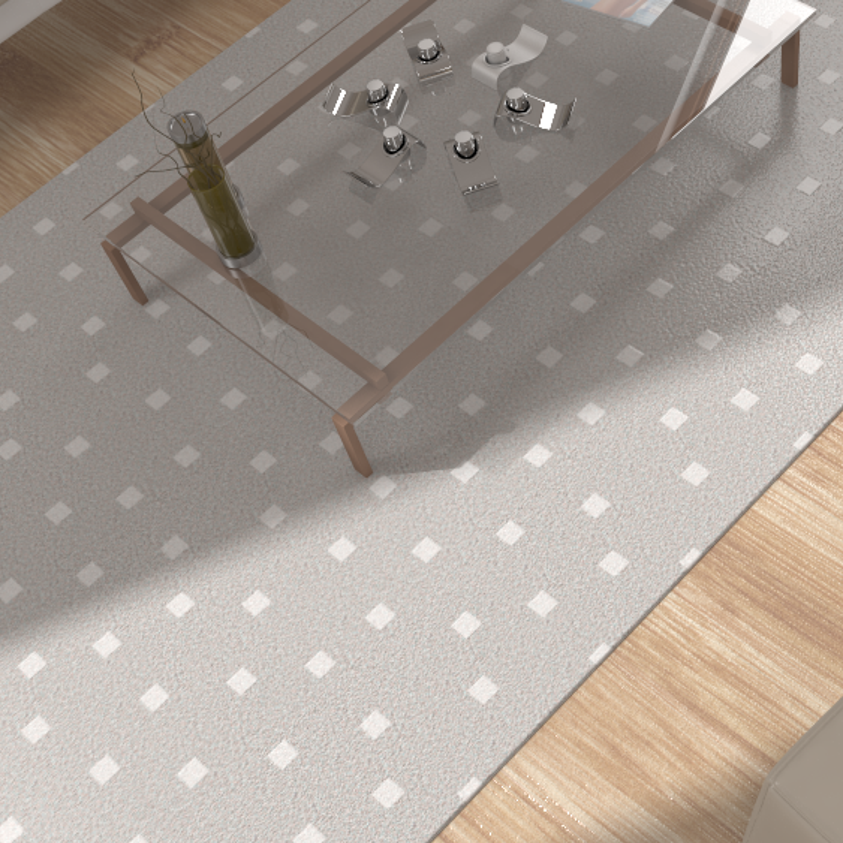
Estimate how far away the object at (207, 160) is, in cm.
225.8
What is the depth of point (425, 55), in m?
2.425
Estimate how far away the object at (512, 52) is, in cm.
241.8
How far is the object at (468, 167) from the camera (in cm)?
228.9
